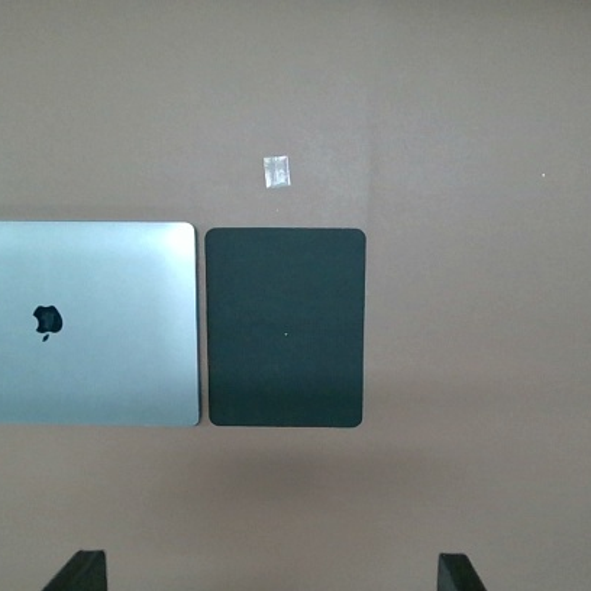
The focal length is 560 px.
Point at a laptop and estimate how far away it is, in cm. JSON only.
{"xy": [45, 322], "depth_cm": 58.0}
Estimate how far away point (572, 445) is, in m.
0.60
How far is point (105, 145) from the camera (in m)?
0.56
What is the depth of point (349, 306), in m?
0.58
